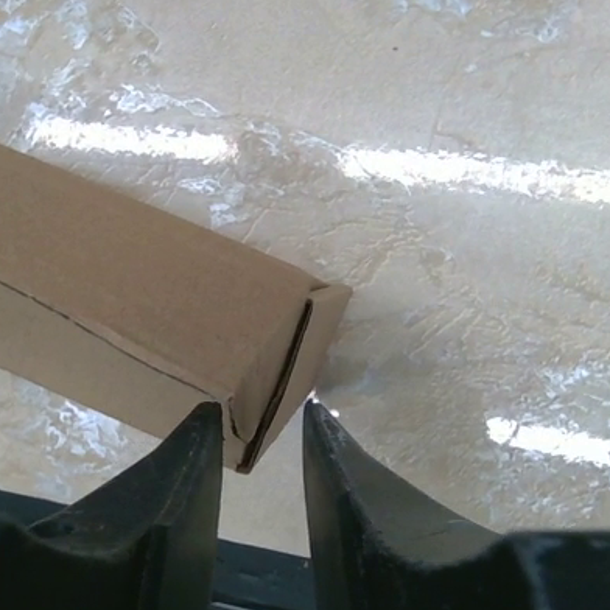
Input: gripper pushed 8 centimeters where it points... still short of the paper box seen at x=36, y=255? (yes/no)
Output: no
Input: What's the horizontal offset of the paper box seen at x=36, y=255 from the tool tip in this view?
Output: left: 6.0 centimeters
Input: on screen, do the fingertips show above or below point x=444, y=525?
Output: above
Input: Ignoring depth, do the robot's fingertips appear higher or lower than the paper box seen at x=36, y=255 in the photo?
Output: lower
